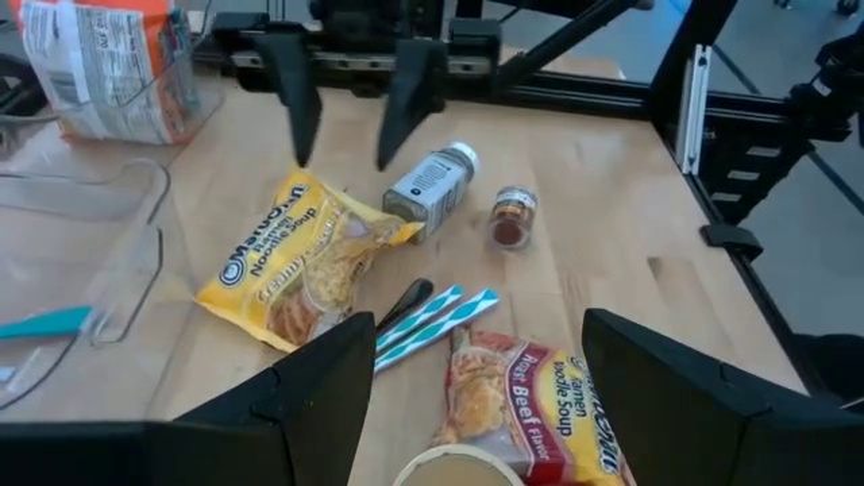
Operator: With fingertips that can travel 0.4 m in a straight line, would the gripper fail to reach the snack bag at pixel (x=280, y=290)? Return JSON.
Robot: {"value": false}
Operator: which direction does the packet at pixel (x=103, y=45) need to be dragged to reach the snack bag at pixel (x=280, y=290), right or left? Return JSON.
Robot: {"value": "right"}
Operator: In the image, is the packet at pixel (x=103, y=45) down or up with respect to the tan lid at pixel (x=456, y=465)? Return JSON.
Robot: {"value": "up"}
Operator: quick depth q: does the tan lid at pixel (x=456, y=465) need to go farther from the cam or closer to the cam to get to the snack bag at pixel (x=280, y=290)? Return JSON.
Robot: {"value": "farther"}
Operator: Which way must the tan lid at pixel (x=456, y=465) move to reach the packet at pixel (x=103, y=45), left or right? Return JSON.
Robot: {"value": "left"}
